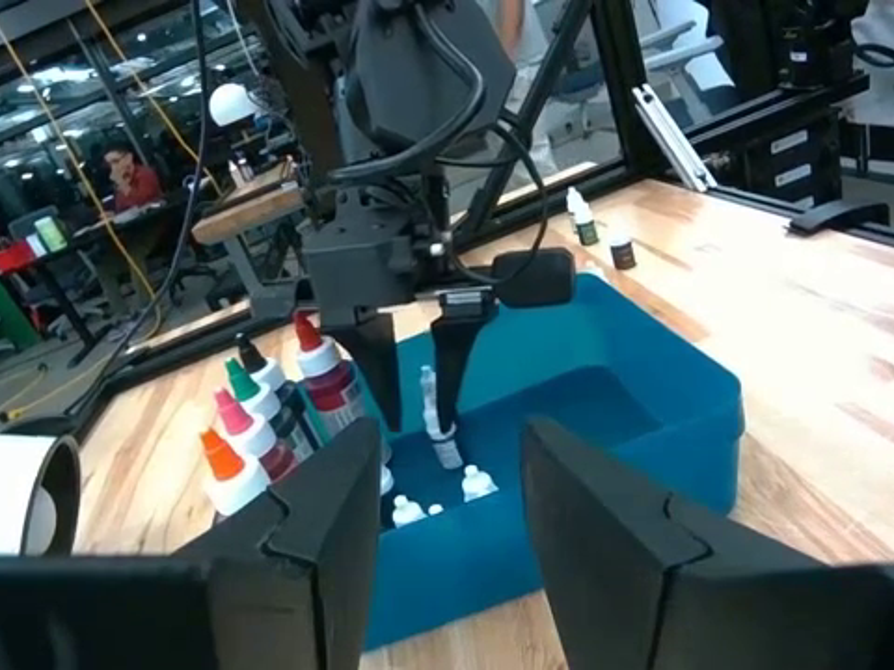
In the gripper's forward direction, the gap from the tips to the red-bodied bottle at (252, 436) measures 19 centimetres.
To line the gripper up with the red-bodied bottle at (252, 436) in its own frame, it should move 9 centimetres to the left and 11 centimetres down.
